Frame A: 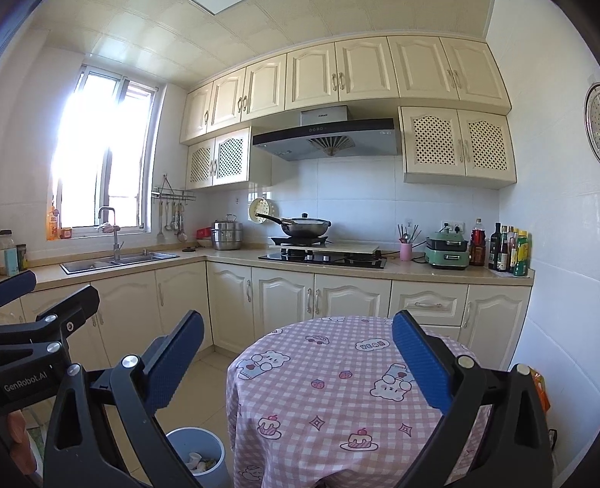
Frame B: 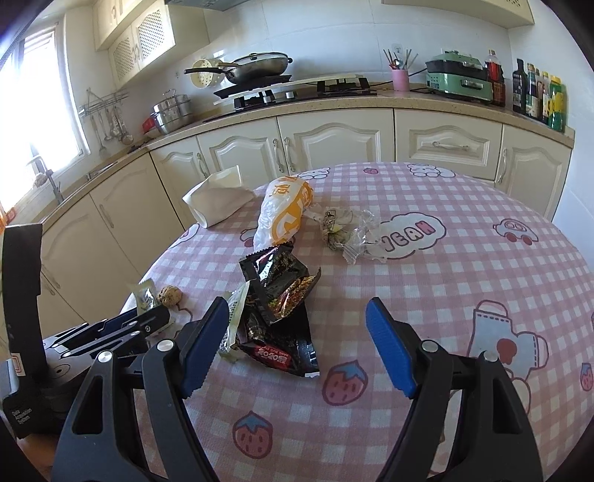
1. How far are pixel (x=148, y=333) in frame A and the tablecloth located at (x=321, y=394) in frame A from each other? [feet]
4 ft
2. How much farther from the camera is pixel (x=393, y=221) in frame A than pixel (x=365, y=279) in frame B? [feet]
5 ft
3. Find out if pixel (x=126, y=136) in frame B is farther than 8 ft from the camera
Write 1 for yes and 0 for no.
0
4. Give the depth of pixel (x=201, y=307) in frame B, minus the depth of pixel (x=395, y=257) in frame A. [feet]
-4 ft
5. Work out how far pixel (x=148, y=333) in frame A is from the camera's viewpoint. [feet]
4 ft
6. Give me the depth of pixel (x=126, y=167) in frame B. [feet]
3 ft
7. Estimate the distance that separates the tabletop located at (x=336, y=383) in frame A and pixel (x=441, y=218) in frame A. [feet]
5 ft
